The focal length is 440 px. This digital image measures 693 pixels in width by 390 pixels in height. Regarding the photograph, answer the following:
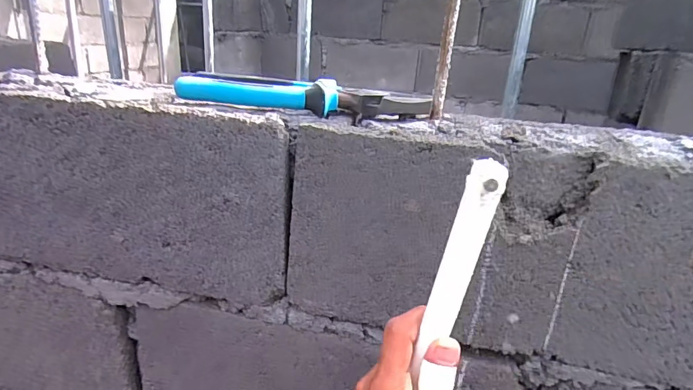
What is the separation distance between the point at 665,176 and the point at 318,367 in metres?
0.347

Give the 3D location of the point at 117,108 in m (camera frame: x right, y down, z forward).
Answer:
(-0.208, -0.078, 0.403)

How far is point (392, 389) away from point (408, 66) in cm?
179.2

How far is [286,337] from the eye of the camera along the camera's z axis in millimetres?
453

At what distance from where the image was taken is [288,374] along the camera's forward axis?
18.41 inches

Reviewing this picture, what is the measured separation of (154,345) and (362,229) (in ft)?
0.939

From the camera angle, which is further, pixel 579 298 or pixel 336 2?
pixel 336 2

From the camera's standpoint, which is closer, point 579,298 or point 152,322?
point 579,298

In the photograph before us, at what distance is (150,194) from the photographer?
42.6 cm

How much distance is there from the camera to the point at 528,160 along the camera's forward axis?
1.193 feet

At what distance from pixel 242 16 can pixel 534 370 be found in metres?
1.835

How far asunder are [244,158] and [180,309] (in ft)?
0.629

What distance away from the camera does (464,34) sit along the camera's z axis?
186.9cm

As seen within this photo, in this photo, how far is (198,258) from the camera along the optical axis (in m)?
0.441

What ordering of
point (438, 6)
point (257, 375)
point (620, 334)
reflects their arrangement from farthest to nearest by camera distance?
1. point (438, 6)
2. point (257, 375)
3. point (620, 334)

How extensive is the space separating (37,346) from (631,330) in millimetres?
638

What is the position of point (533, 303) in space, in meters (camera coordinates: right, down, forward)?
(0.160, 0.093, 0.380)

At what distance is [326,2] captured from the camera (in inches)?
77.49

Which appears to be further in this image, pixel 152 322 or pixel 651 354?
pixel 152 322

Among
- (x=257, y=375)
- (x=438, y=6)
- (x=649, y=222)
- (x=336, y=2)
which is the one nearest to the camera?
(x=649, y=222)

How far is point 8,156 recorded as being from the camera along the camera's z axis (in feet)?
1.481

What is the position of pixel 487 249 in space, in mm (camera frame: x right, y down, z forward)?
(118, 46, 373)

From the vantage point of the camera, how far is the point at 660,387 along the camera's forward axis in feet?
1.273
